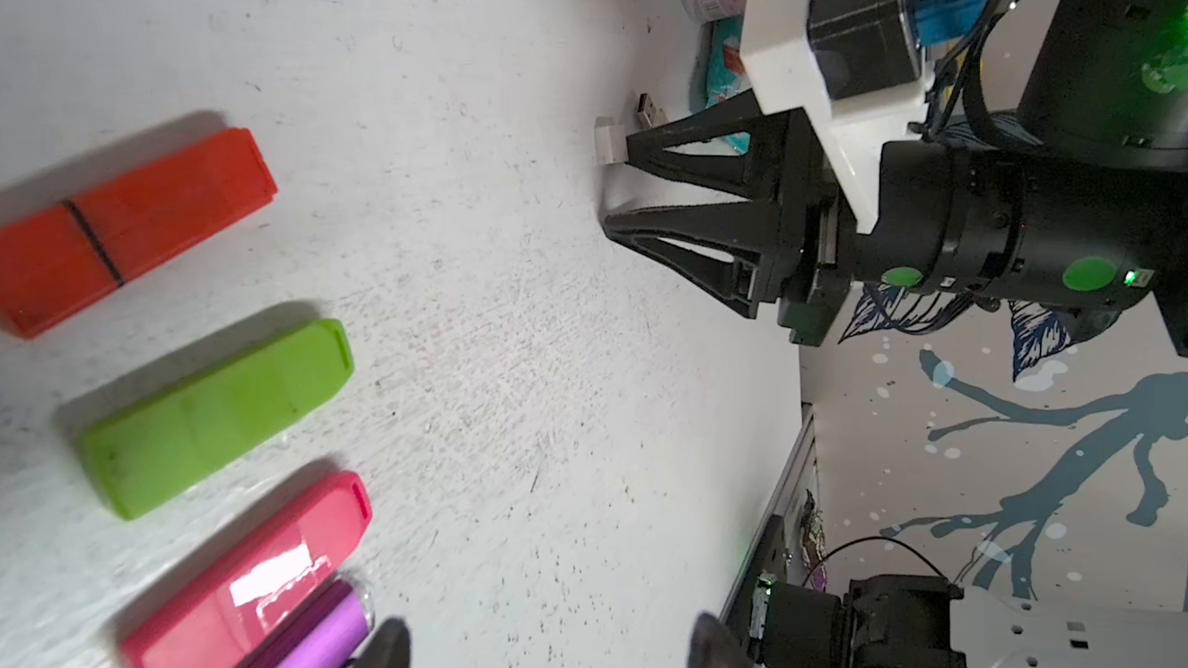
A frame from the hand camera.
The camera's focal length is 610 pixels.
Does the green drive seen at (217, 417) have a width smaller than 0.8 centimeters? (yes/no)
No.
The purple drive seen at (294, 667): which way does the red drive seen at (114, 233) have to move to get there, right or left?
right
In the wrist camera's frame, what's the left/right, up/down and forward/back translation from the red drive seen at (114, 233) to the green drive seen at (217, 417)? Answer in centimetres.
right by 1.0, down by 3.4, forward by 1.6
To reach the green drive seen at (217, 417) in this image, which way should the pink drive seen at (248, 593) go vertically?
up
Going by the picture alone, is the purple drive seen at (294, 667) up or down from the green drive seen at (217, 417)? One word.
down
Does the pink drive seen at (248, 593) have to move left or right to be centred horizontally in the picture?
right
